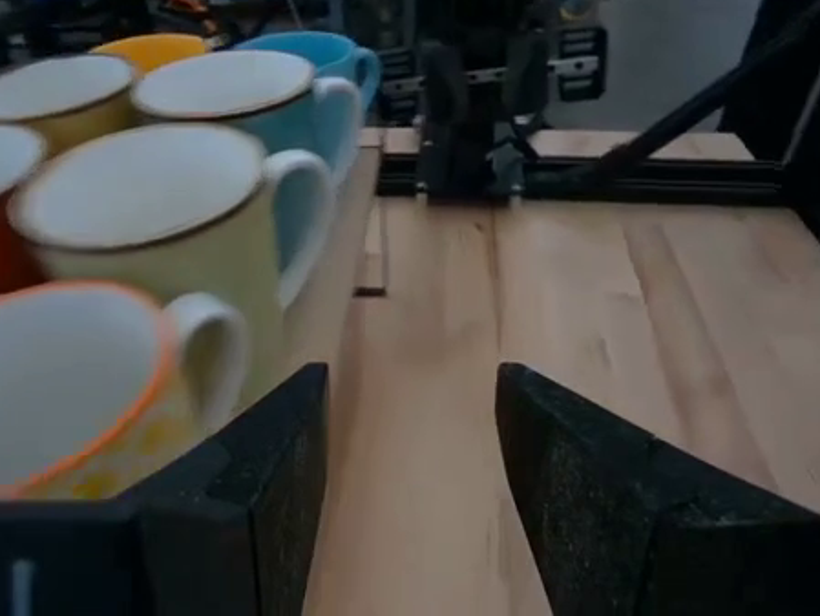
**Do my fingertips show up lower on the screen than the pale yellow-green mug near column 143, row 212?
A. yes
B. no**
A

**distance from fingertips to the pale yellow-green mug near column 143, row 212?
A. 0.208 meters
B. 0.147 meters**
B

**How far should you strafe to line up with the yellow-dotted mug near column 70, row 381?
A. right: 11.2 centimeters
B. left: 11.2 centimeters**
B

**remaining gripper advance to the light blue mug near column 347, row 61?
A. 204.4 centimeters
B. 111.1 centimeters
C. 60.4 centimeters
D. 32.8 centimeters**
D

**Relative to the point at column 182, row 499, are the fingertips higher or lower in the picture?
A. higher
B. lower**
A

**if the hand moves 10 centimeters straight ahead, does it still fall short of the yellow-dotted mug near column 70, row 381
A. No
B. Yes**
A

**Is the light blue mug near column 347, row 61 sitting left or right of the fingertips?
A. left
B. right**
A

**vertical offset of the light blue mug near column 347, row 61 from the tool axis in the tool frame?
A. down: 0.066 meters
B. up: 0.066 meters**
B

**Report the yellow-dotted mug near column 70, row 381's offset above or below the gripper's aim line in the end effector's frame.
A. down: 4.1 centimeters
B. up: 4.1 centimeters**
A

